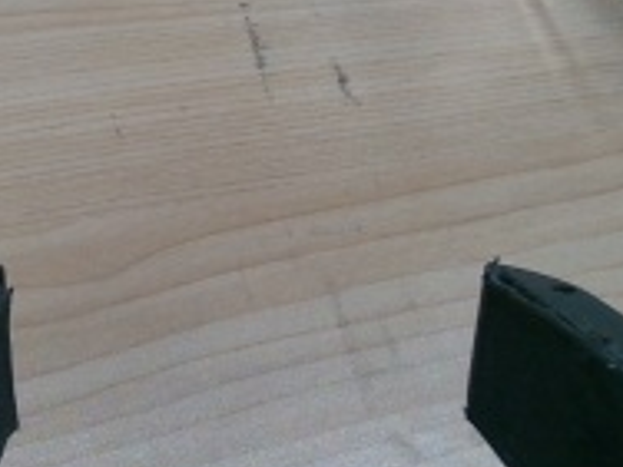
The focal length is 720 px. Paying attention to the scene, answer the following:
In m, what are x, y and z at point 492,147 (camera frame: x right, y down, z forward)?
(0.044, -0.021, 0.193)

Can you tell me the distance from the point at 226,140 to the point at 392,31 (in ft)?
0.204

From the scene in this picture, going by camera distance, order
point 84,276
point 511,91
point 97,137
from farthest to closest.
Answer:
point 511,91
point 97,137
point 84,276

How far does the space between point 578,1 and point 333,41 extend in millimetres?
74

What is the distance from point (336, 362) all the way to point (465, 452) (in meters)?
0.030

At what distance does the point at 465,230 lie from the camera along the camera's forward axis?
6.99 inches

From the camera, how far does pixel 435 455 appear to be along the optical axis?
0.145 m

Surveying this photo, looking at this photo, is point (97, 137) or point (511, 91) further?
point (511, 91)

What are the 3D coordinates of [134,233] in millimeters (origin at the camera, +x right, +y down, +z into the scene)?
(-42, 0, 166)

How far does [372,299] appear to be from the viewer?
164 millimetres

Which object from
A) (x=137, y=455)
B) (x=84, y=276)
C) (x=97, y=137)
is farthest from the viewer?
(x=97, y=137)

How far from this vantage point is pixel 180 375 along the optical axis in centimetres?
14.7

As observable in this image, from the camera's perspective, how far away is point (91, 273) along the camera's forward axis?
0.520ft

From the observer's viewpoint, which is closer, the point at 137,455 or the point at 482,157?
the point at 137,455

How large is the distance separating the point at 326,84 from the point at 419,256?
0.058m

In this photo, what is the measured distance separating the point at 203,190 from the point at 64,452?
71 mm

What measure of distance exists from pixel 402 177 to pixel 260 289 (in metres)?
0.048

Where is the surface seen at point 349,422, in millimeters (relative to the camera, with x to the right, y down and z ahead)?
(7, 38, 146)

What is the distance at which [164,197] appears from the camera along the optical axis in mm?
173

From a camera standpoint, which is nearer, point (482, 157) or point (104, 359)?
point (104, 359)

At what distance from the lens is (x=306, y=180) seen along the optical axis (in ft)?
0.594

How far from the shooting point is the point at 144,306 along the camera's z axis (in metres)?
0.156

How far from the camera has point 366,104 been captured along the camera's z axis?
0.649ft
